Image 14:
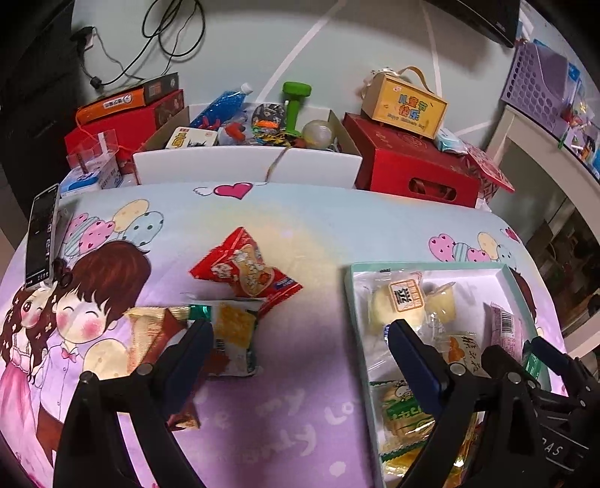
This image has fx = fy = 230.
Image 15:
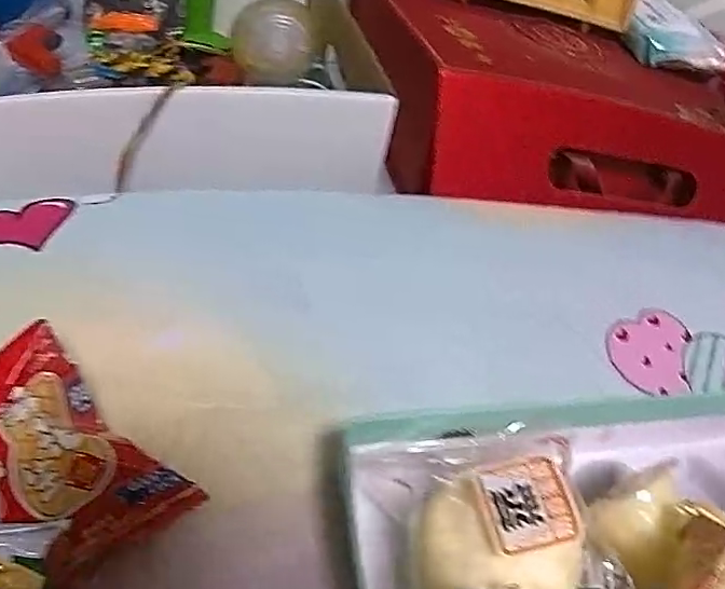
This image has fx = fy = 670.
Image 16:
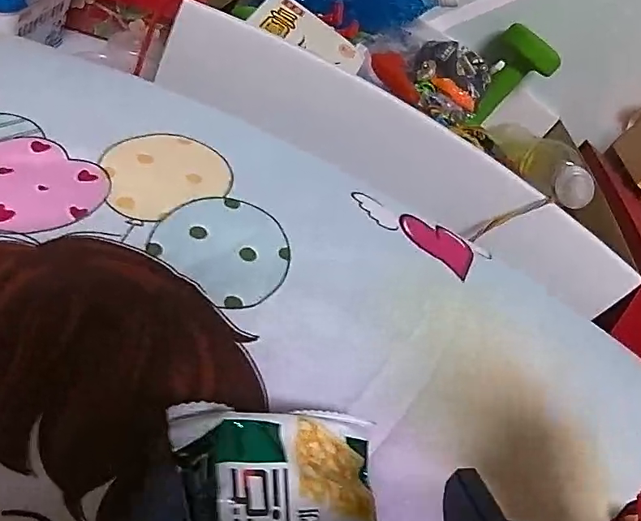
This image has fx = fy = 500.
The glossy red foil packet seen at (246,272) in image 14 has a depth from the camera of 18.4cm.
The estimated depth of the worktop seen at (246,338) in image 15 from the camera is 27.0cm.
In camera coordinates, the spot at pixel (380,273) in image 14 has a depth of 22.5cm.
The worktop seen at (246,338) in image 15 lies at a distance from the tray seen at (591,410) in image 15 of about 14.3cm.
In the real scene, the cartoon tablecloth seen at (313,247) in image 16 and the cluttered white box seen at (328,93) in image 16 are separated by 12.3cm, point to point.
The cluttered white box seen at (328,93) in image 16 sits 30.0cm from the camera.
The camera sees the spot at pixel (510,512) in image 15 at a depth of 17.8cm.
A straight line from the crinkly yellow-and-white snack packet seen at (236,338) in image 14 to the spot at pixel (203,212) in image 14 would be 18.4cm long.
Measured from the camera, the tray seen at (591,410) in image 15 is 24.8cm away.
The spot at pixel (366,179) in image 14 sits 42.7cm from the camera.
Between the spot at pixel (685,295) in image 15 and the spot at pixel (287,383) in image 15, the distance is 24.8cm.
